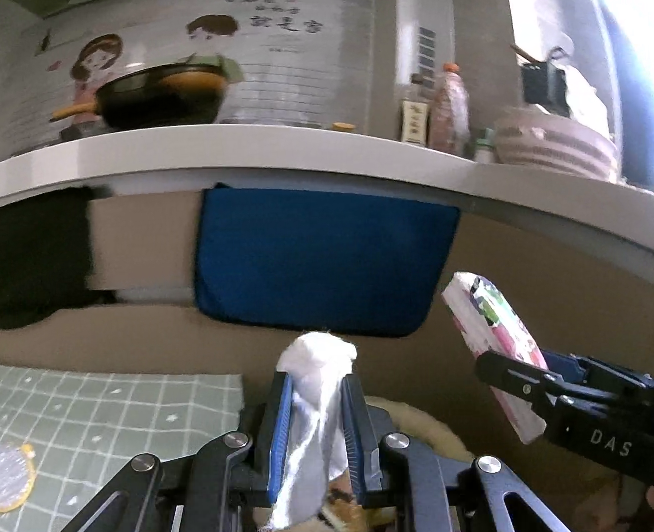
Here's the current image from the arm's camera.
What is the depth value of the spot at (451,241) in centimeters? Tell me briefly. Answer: The camera sees the spot at (451,241) at a depth of 45.7 cm.
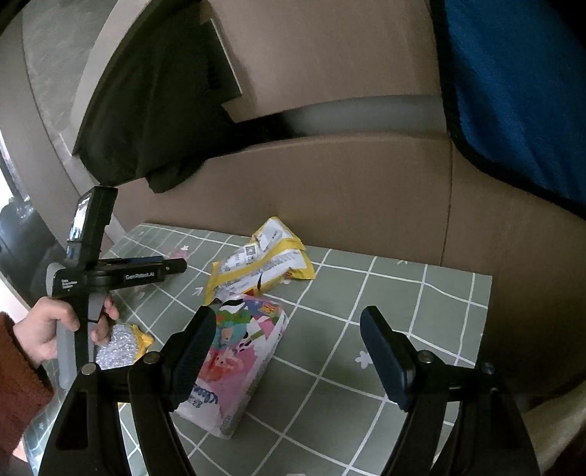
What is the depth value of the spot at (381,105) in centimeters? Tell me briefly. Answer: The camera sees the spot at (381,105) at a depth of 13.0 cm.
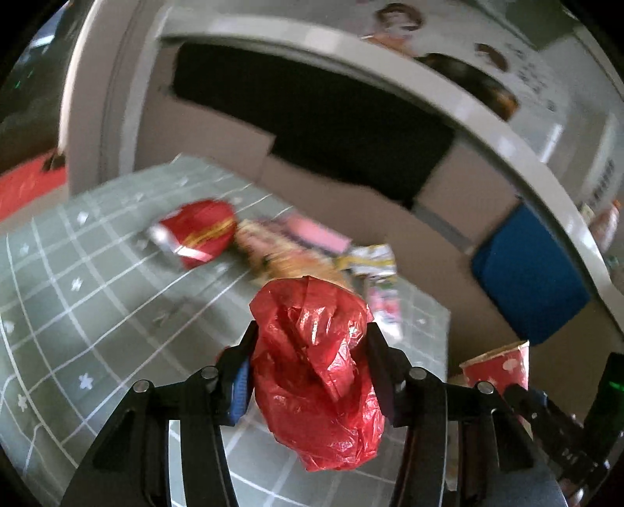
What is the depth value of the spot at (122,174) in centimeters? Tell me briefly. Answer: The camera sees the spot at (122,174) at a depth of 55.1 cm.
